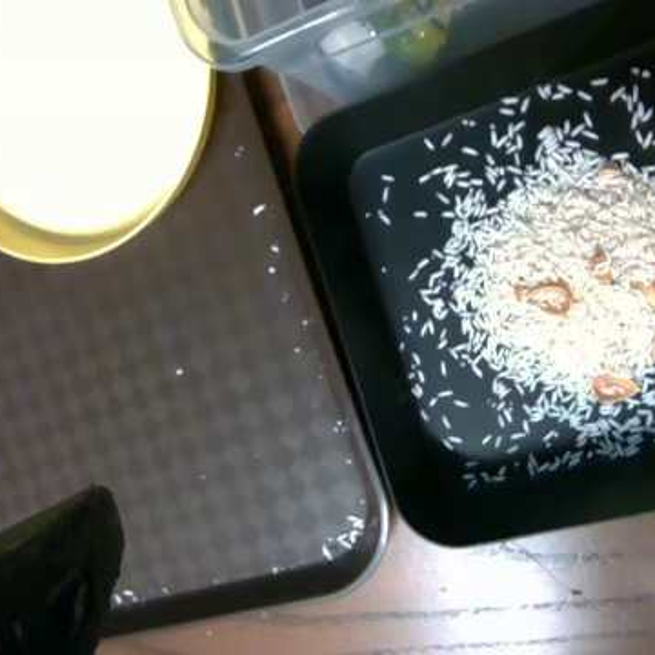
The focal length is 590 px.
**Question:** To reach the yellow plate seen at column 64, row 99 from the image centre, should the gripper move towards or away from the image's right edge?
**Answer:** away from

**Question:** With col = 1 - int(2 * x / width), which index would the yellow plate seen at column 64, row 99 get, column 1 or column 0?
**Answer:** column 1

